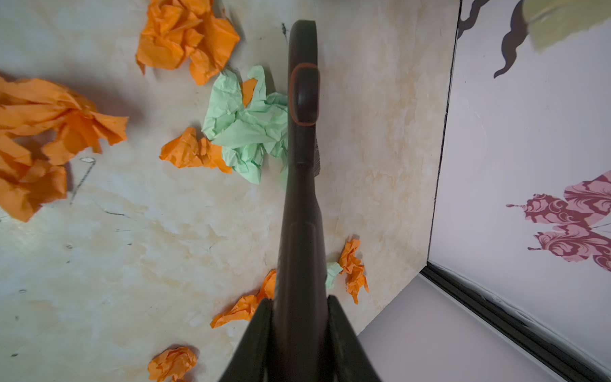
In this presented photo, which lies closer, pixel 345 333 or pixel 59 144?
pixel 345 333

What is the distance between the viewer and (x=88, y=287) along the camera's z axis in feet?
0.600

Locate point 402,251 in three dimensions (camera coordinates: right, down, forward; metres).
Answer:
(0.210, 0.122, 0.511)

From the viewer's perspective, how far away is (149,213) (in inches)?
7.42

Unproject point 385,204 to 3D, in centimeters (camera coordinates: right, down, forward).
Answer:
(13.7, 2.0, 39.9)

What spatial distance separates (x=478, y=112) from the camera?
0.412m

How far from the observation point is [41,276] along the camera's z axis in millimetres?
162

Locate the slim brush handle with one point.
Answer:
[301, 196]

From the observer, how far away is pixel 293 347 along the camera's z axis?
70 mm

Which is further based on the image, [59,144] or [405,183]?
[405,183]

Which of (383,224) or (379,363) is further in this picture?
(379,363)

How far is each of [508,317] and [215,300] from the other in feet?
2.113

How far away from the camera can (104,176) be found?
16.1 cm

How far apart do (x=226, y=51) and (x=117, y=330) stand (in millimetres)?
250

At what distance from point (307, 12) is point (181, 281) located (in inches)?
10.68

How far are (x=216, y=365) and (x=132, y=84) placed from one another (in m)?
0.321

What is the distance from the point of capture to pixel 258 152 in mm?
206

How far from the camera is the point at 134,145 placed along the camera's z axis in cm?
16.4
